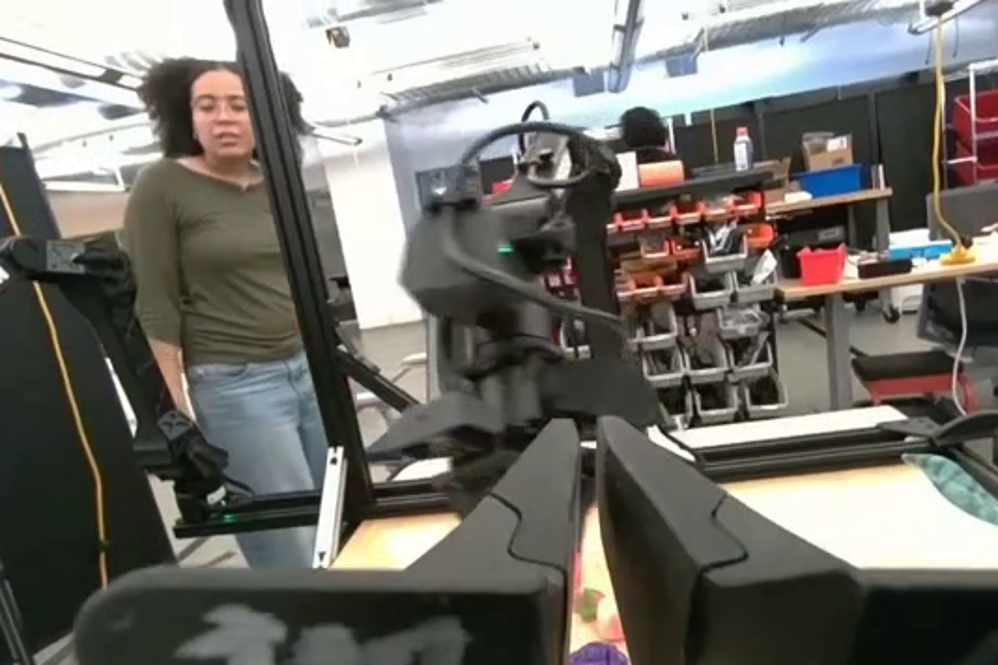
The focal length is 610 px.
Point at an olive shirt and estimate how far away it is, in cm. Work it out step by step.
Location: (204, 245)
Opposite edges: (187, 168), (226, 363)
Apparent size = sqrt((226 - 187)^2 + (363 - 168)^2) = 199 px
Real size: about 38.4 cm
Distance from the camera = focal length * real size / apparent size = 610 * 38.4 / 199 = 117.7 cm
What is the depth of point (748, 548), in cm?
6.0
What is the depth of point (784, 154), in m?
3.716
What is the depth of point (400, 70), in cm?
439.4
